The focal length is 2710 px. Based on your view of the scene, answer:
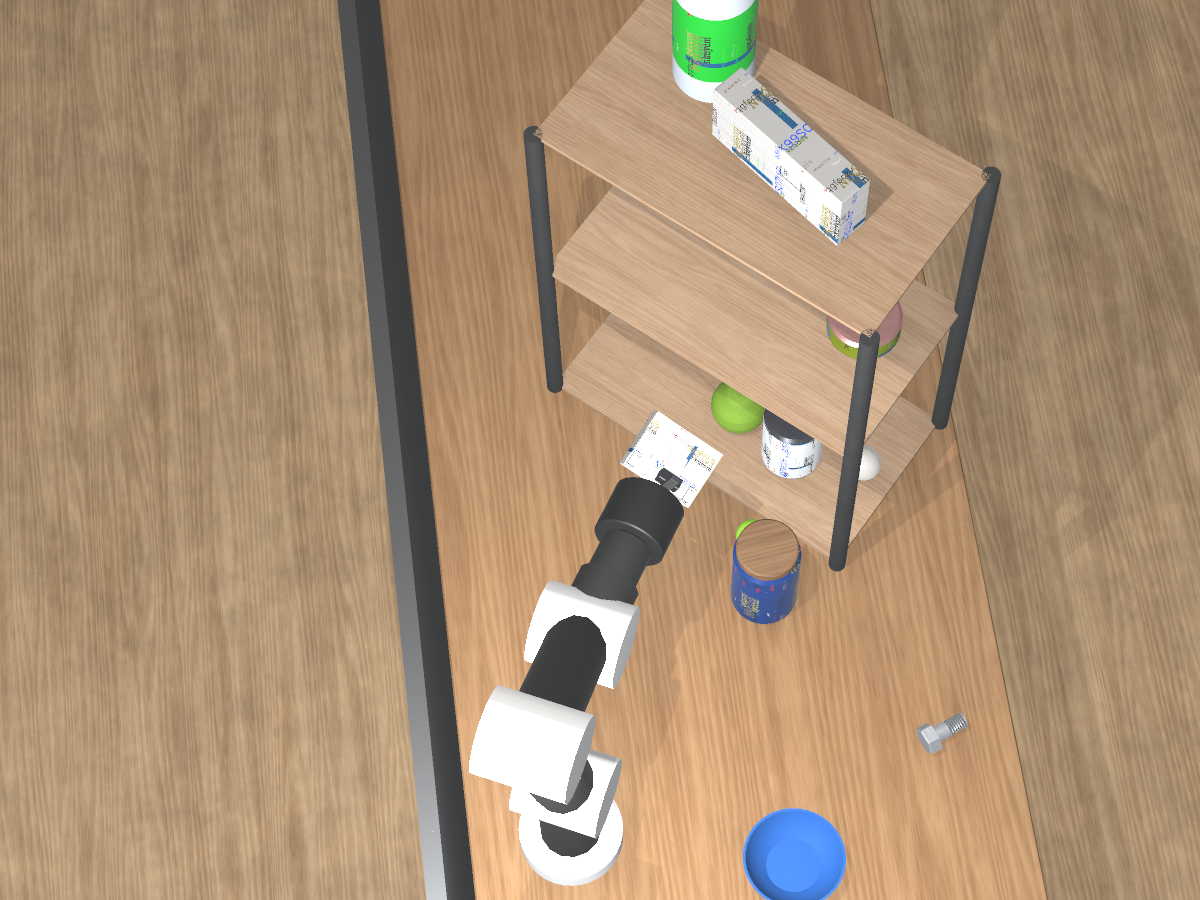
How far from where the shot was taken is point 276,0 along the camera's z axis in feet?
14.779

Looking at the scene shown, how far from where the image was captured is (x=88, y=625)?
13.275 ft

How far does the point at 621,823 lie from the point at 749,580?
317 mm

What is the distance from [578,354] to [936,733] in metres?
0.665

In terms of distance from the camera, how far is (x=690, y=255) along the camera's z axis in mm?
3135

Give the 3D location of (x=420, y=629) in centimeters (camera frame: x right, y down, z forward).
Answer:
(-18.8, 18.8, 284.0)

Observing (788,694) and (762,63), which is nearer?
(762,63)

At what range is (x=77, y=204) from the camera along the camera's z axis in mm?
4350

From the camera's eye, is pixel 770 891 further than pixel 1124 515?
No

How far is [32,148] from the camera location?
4396 mm

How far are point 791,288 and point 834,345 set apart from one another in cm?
30.9

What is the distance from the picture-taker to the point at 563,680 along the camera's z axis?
107.57 inches

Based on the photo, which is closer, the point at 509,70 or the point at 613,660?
the point at 613,660

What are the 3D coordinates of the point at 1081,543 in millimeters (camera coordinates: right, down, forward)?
(721, 140, 4064)

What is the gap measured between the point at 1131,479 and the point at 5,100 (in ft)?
6.258

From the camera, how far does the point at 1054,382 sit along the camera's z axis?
4.177 meters

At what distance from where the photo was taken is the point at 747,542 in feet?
10.336
